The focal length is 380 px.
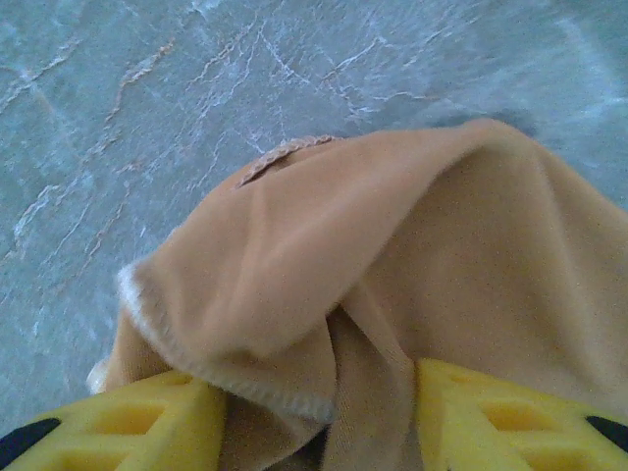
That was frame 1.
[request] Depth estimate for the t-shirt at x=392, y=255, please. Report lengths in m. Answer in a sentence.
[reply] I'd say 0.089 m.
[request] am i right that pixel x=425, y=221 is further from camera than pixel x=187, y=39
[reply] no
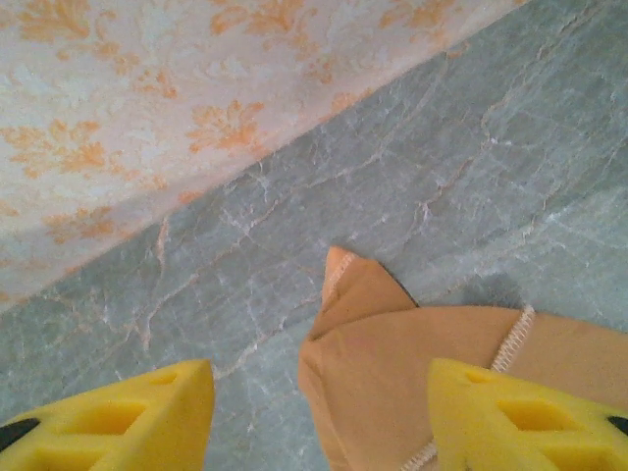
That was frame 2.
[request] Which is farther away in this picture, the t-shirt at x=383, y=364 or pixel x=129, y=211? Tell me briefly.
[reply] Probably pixel x=129, y=211.
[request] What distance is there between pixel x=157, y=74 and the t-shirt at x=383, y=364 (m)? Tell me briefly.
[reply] Looks like 0.189 m.
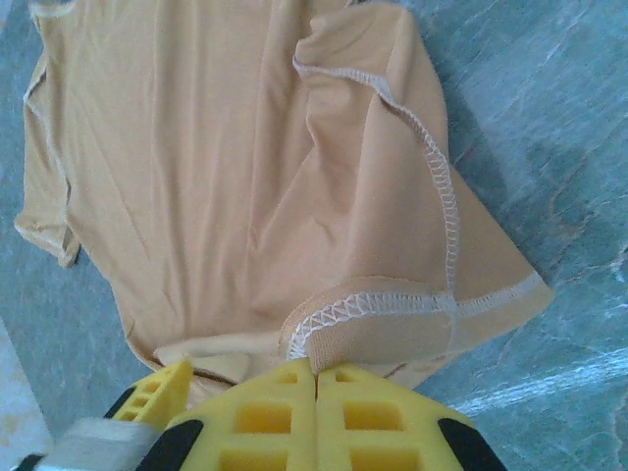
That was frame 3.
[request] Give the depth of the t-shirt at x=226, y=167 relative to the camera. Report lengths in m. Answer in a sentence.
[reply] Its depth is about 0.326 m.
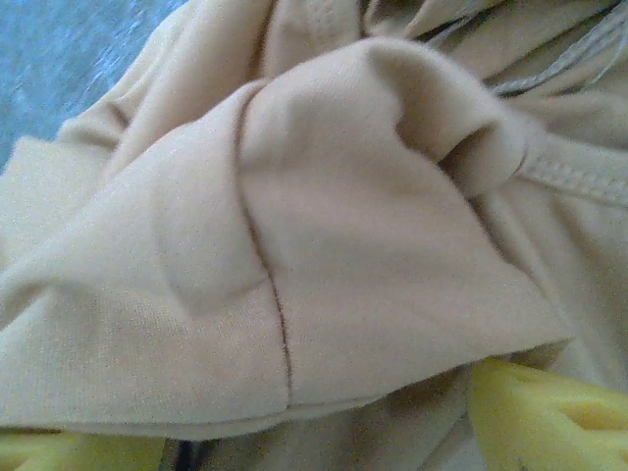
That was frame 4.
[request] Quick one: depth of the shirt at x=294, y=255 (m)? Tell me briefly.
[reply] Looks like 0.075 m.
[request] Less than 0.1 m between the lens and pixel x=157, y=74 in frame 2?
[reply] no
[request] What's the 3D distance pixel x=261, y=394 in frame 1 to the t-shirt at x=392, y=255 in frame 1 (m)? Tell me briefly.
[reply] Looks like 0.042 m.
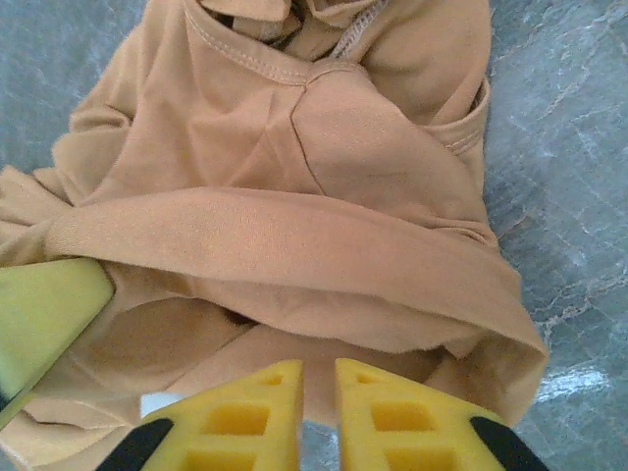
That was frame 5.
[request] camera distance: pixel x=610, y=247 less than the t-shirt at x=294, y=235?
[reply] no
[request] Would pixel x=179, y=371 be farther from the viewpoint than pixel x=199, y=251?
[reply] yes
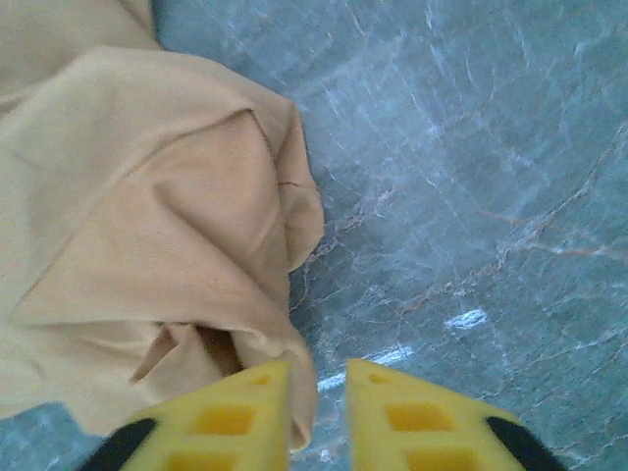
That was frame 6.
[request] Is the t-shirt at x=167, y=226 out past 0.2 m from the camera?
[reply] no
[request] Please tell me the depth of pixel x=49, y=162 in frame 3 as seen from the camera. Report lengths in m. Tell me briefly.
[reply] Close to 0.478 m.
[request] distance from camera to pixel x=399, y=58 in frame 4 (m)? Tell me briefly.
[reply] 0.082 m, roughly.
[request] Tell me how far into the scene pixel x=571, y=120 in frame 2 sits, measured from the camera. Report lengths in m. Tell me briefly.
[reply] Around 0.202 m.
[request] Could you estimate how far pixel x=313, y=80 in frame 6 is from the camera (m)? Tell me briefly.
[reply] 0.163 m, roughly.
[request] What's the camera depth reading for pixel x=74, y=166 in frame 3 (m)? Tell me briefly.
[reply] Depth: 0.449 m.
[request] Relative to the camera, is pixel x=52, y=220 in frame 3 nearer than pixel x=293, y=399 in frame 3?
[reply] no
